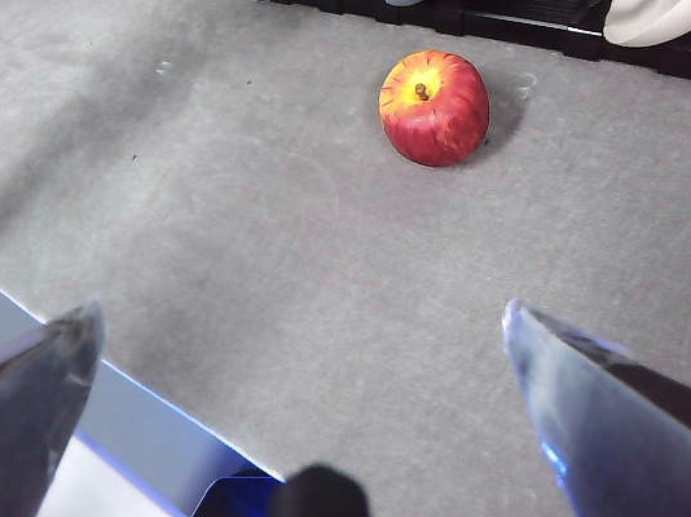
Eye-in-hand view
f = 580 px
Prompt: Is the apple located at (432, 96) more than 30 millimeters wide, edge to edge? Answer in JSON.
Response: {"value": true}

